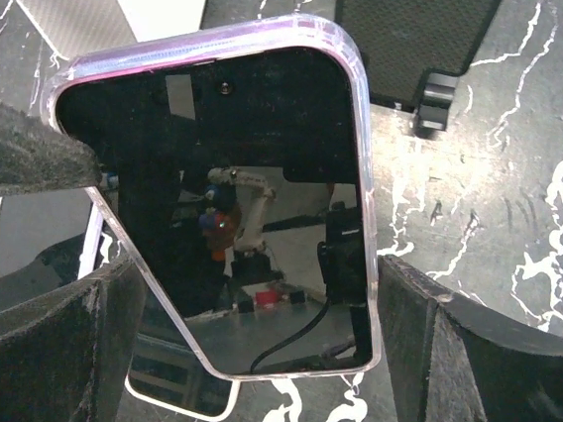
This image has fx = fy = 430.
[request] What distance is point [127, 348] from the camera at (centimeters)? Round it. Number only.
[reply] 13
[request] Compute the depth of point [249, 355] in camera coordinates. (Unit: centimeters) Round it. Number only.
[reply] 16
[request] What depth would a depth sensor at the camera report for point [17, 26] (centimeters)? Round it. Number only.
[reply] 30
